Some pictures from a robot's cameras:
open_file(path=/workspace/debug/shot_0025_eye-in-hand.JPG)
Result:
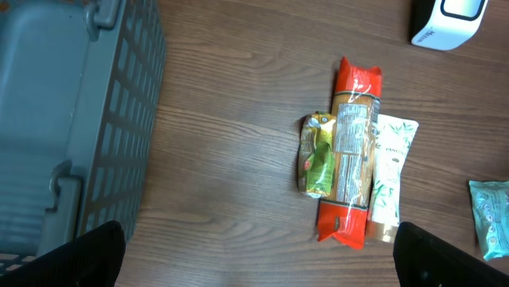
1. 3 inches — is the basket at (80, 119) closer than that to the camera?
no
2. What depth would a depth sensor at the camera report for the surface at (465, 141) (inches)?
approximately 18.8 inches
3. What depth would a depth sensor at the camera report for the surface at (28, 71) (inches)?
approximately 15.3 inches
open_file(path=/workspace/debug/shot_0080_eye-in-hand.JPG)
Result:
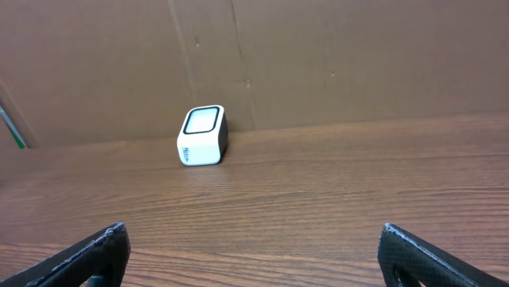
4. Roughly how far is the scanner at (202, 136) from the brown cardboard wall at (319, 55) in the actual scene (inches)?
approximately 11.9 inches
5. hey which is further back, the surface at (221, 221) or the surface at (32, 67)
the surface at (32, 67)
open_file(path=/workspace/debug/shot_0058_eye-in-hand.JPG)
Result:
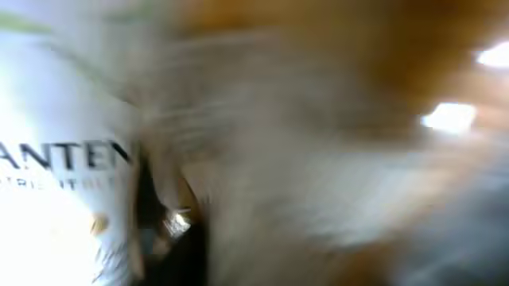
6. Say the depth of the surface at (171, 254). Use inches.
approximately 2.8 inches
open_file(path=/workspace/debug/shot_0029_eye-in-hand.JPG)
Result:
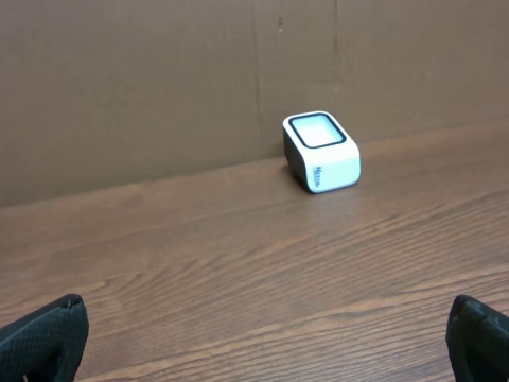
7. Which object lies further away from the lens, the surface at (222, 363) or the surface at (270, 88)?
the surface at (270, 88)
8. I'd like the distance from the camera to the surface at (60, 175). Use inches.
approximately 24.1 inches
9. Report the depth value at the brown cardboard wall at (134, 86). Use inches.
approximately 22.4 inches
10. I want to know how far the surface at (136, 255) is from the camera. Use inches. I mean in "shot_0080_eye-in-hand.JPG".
approximately 13.6 inches
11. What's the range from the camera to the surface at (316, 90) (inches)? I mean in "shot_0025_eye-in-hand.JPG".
approximately 18.0 inches
